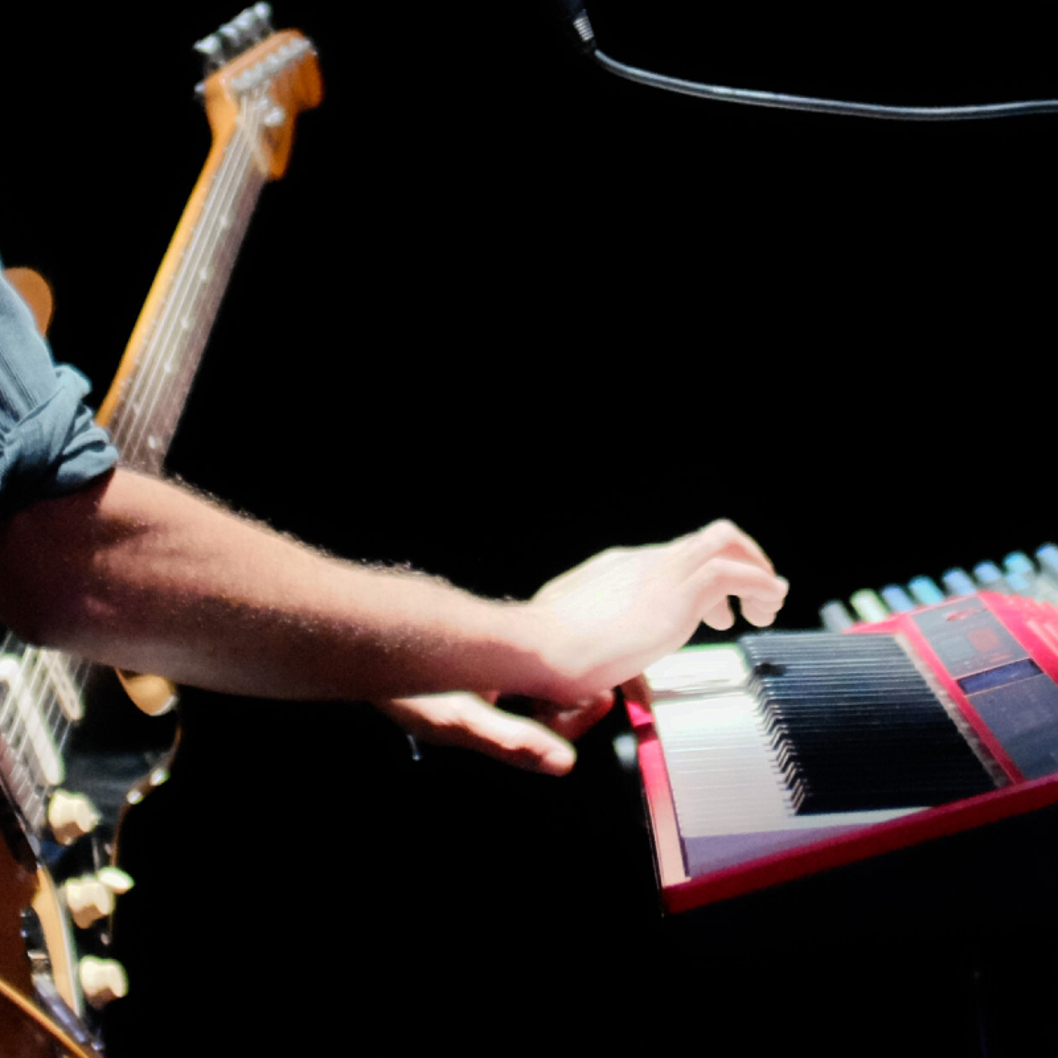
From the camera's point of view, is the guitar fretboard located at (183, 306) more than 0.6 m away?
Yes
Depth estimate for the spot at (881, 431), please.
About 105 cm
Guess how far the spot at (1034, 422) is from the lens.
About 104 cm
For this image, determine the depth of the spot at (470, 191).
About 102 cm
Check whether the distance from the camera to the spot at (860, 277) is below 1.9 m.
Yes
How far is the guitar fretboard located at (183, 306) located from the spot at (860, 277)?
About 45 cm
